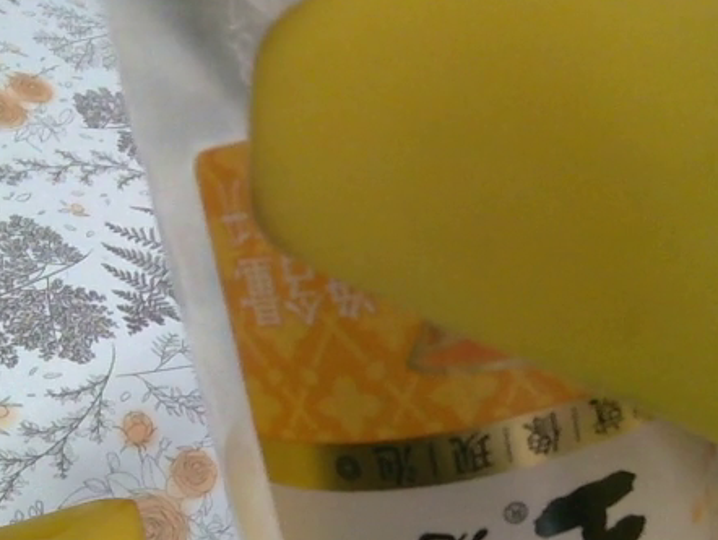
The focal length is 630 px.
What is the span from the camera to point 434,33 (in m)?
0.033

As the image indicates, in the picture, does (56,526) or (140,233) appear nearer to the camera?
(56,526)

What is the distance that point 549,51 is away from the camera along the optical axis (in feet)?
0.102

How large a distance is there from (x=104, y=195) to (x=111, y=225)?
1.07 inches

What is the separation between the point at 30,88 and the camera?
0.477 metres

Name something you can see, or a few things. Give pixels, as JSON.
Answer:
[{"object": "orange printed label", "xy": [410, 439]}]

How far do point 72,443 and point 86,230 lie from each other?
152 mm

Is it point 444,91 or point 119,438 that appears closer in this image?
point 444,91

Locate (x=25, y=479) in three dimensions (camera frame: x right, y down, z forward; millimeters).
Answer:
(-156, 98, 301)

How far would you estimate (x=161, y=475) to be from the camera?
0.342m

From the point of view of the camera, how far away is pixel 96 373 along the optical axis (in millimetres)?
359

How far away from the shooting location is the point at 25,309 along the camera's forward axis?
1.177 feet

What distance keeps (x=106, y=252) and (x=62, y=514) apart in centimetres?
35.8

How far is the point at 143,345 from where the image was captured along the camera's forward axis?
390mm

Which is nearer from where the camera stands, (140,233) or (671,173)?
(671,173)

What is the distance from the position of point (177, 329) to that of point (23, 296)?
0.090 meters

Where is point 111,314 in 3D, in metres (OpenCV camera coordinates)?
(-0.149, 0.027, 0.391)

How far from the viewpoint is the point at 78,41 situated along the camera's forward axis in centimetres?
55.0
